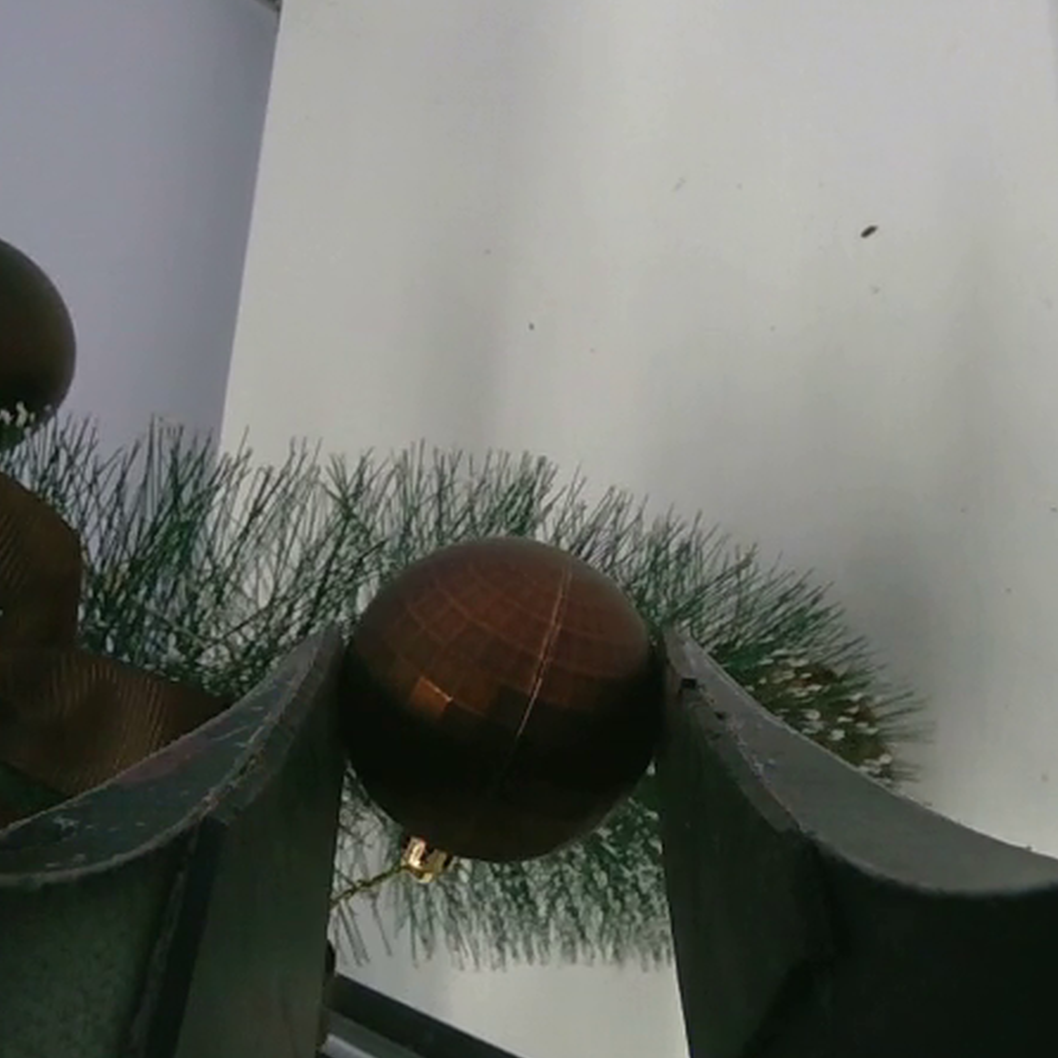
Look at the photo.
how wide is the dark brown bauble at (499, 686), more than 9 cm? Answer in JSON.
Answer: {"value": false}
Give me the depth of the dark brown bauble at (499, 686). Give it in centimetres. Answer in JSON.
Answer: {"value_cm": 12.1}
